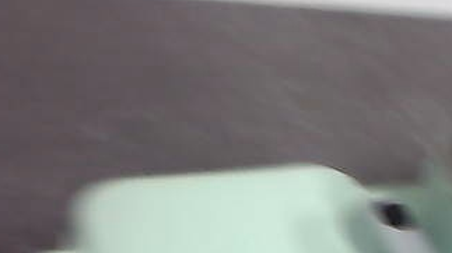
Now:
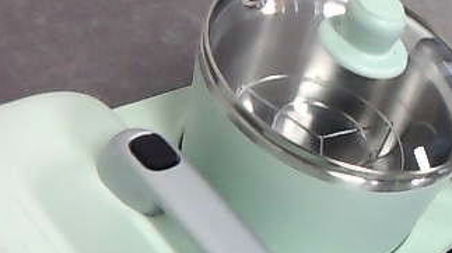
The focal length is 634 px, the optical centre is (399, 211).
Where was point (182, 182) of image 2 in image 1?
[414, 242]
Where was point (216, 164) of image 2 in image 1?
[434, 241]
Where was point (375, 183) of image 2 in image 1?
out of view
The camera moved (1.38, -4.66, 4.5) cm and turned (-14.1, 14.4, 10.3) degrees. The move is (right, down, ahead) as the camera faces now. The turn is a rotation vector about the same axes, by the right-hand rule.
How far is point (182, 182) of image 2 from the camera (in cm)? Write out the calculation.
Same point in image 1: (414, 242)
Lens distortion: small
Without the rotation = (414, 242) rotated by (14.1, -14.4, -10.3) degrees = (242, 95)
Disparity in y = 95 - 182 = -87 px
Pixels from centre = 95 - 211 = -116 px
Depth = (focal length * move down - pixels from centre * move ahead) / disparity = (634 * (-4.66) - (-116) * 4.5) / (-87) = (-2954.44 - (-522)) / (-87) = -2432.44 / (-87) = 28.0 cm
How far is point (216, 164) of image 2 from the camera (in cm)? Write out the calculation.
Same point in image 1: (434, 241)
Lens distortion: small
Without the rotation = (434, 241) rotated by (14.1, -14.4, -10.3) degrees = (263, 90)
Disparity in y = 90 - 164 = -74 px
Pixels from centre = 90 - 211 = -121 px
Depth = (focal length * move down - pixels from centre * move ahead) / disparity = (634 * (-4.66) - (-121) * 4.5) / (-74) = (-2954.44 - (-544.5)) / (-74) = -2409.94 / (-74) = 32.6 cm
